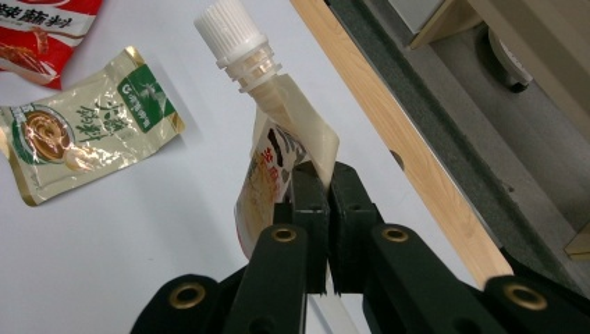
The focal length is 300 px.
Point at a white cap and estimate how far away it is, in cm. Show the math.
Pixel: (226, 27)
Endpoints: (206, 42), (249, 17)
Size in the image = sqrt((249 - 206)^2 + (42 - 17)^2) = 50 px
Physical size ≈ 1.6 cm
Distance from the camera = focal length * physical size / size in the image = 300 * 1.6 / 50 = 9.6 cm
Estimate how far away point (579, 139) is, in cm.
158.5
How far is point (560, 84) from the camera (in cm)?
108.7
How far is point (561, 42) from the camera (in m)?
1.036
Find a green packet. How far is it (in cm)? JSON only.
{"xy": [86, 131], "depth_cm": 33.8}
